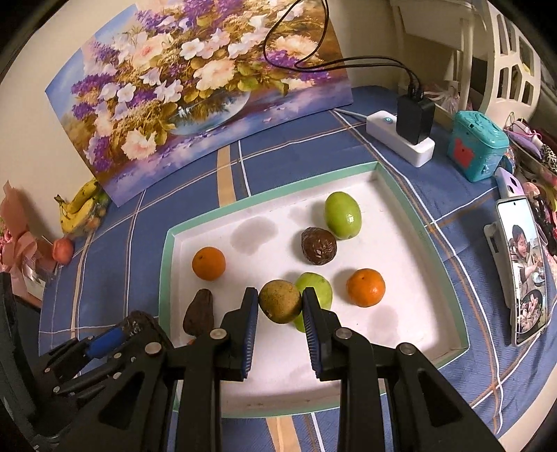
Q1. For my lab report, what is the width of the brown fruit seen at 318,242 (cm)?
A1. 3.3

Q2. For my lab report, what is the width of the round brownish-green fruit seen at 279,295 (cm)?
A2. 2.5

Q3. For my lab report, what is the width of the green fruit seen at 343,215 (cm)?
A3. 3.6

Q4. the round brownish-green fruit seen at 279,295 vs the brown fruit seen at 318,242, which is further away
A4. brown fruit

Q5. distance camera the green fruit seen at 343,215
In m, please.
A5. 0.197

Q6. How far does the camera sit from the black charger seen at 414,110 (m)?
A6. 0.187

